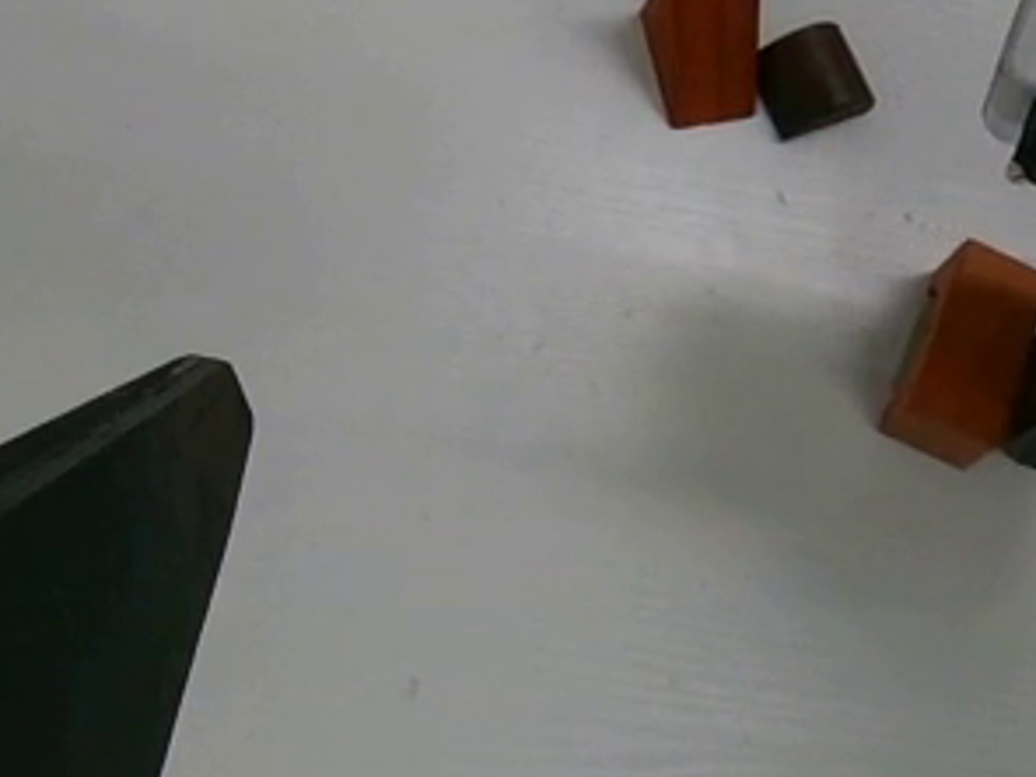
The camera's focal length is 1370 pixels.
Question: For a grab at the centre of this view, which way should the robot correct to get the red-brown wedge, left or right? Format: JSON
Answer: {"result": "right"}

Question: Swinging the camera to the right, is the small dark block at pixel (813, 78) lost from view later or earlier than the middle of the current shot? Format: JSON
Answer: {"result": "later"}

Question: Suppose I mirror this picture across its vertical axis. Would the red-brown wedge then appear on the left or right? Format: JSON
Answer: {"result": "left"}

